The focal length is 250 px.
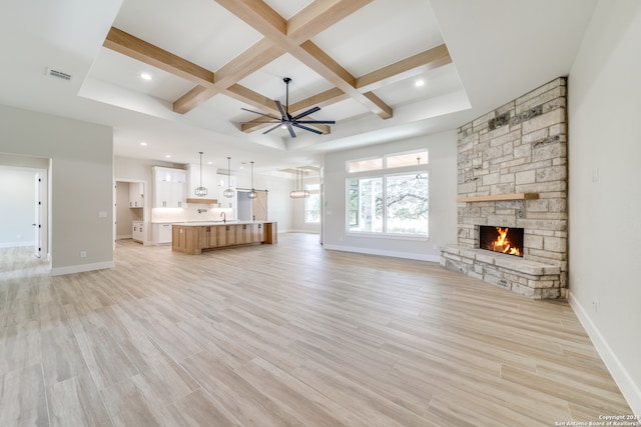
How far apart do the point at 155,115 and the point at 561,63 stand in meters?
6.28

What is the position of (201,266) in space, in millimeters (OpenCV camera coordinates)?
(-2571, 1150, 5410)

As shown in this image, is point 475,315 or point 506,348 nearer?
point 506,348

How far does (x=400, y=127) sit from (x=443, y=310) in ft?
12.5

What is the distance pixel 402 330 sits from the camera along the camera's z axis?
2.52 meters

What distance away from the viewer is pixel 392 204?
673 cm

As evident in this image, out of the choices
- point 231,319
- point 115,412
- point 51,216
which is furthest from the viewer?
point 51,216

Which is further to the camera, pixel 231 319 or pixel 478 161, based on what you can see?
pixel 478 161

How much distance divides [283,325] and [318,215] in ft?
35.0

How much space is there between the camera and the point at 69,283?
4.15m

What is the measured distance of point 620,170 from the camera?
6.27ft

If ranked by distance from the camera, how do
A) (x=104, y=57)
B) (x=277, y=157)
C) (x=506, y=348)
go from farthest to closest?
1. (x=277, y=157)
2. (x=104, y=57)
3. (x=506, y=348)

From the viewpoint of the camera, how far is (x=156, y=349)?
2184mm

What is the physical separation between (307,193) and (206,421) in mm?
11041

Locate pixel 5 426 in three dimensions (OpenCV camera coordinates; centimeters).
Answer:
(-177, 120, 140)

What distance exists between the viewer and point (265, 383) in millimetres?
1756

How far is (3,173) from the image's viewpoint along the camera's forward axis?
7727 millimetres

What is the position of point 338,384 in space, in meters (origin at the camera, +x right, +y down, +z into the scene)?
(0.12, 1.20, 1.75)

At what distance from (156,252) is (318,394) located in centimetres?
732

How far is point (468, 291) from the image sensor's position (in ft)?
12.2

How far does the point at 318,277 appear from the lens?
4.54m

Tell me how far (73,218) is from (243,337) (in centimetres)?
487

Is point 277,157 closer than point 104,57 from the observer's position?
No
